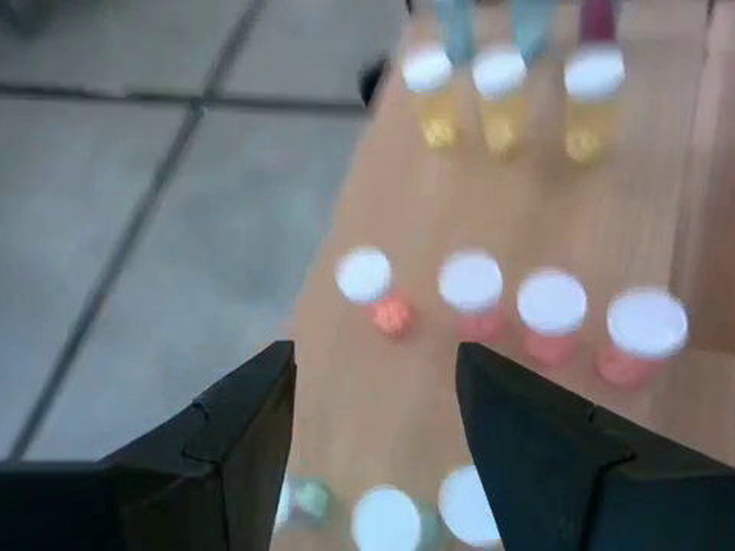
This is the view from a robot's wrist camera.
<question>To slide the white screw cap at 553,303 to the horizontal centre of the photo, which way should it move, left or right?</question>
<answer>left</answer>
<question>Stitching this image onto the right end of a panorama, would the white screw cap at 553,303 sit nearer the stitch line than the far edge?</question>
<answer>no</answer>
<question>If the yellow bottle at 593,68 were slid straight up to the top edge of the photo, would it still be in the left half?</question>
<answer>no</answer>
